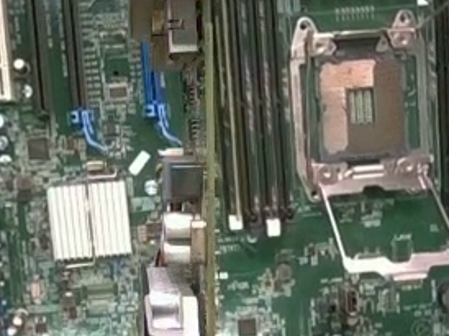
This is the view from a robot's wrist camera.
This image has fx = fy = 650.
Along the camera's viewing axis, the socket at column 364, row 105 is 37.8 cm out.
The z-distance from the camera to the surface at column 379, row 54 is 37.8 cm.
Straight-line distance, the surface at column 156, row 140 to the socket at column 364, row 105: 11.9 cm.
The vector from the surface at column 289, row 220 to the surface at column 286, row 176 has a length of 2.6 cm.
